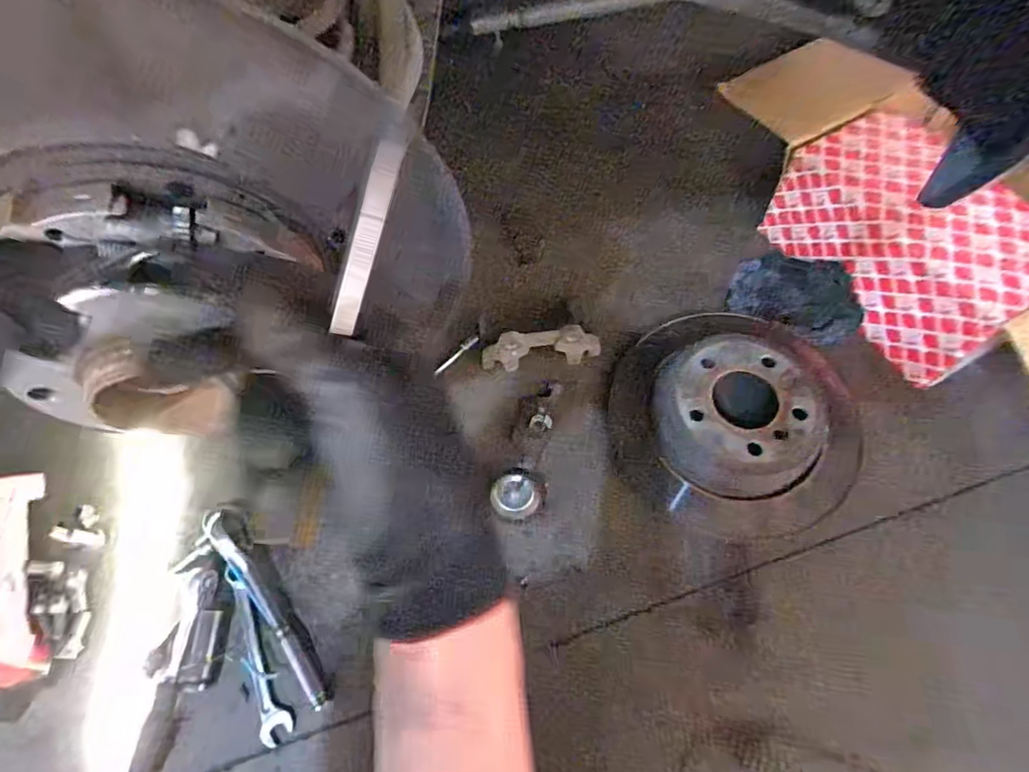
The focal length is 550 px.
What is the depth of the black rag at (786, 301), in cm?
73.6
